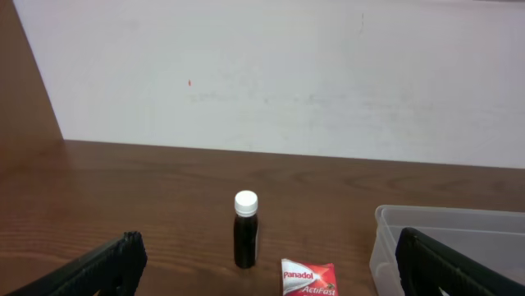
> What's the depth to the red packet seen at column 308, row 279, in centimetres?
Estimated at 32.8 centimetres.
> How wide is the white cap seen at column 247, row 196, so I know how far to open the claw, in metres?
Approximately 0.028 metres.
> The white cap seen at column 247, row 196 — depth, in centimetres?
It's 34.4 centimetres away.
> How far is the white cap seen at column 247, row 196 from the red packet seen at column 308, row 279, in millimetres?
I'd say 127 millimetres.
